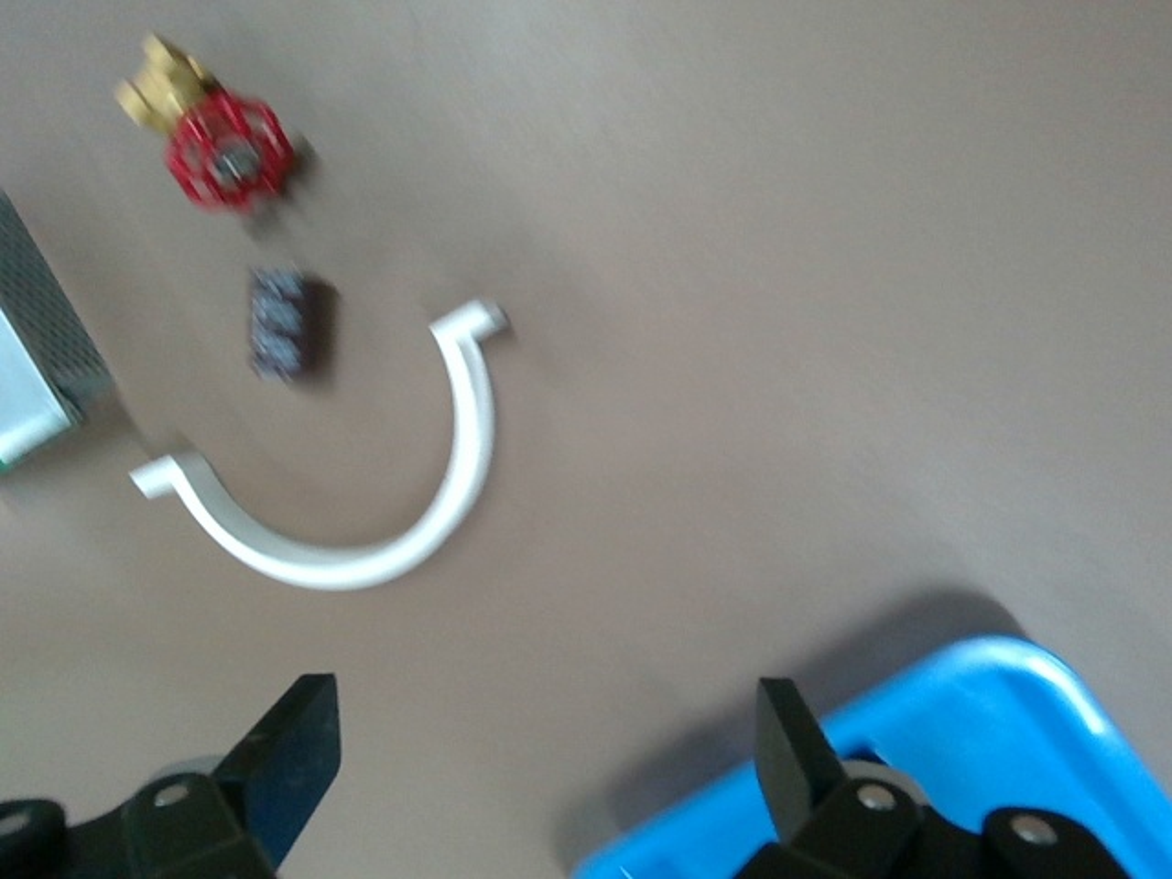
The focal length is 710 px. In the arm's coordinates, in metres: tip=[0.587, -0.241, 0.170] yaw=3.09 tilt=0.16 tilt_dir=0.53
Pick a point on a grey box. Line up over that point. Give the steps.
Grey box: pixel (37, 358)
Where the gripper would land: (618, 514)
Error right in the picture ≈ -0.265 m
Error up in the picture ≈ 0.080 m
Picture right, in the arm's axes = (cos(yaw), sin(yaw)) = (cos(3.09), sin(3.09)) = (-0.999, 0.052)
Picture up, in the arm's axes = (-sin(yaw), cos(yaw)) = (-0.052, -0.999)
Move = error right × picture right + error up × picture up = -0.265 × (-0.999, 0.052) + 0.080 × (-0.052, -0.999) = (0.261, -0.094) m
Target = tip + move = (0.587, -0.241) + (0.261, -0.094) = (0.848, -0.335) m
Length of the move = √(0.261² + (-0.094)²) = 0.277 m
Already lined up (within 0.02 m)? 0.277 ≥ 0.02, so no
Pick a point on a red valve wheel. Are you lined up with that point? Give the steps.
Red valve wheel: pixel (222, 151)
Where the gripper would land: (618, 514)
Error right in the picture ≈ -0.157 m
Error up in the picture ≈ 0.163 m
Picture right, in the arm's axes = (cos(yaw), sin(yaw)) = (cos(3.09), sin(3.09)) = (-0.999, 0.052)
Picture up, in the arm's axes = (-sin(yaw), cos(yaw)) = (-0.052, -0.999)
Move = error right × picture right + error up × picture up = -0.157 × (-0.999, 0.052) + 0.163 × (-0.052, -0.999) = (0.148, -0.171) m
Target = tip + move = (0.587, -0.241) + (0.148, -0.171) = (0.735, -0.412) m
Length of the move = √(0.148² + (-0.171)²) = 0.226 m
Lined up (within 0.02 m)? 0.226 ≥ 0.02, so no
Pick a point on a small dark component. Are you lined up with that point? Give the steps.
Small dark component: pixel (284, 325)
Where the gripper would land: (618, 514)
Error right in the picture ≈ -0.144 m
Error up in the picture ≈ 0.093 m
Picture right, in the arm's axes = (cos(yaw), sin(yaw)) = (cos(3.09), sin(3.09)) = (-0.999, 0.052)
Picture up, in the arm's axes = (-sin(yaw), cos(yaw)) = (-0.052, -0.999)
Move = error right × picture right + error up × picture up = -0.144 × (-0.999, 0.052) + 0.093 × (-0.052, -0.999) = (0.139, -0.100) m
Target = tip + move = (0.587, -0.241) + (0.139, -0.100) = (0.726, -0.341) m
Length of the move = √(0.139² + (-0.100)²) = 0.171 m
Lined up (within 0.02 m)? 0.171 ≥ 0.02, so no
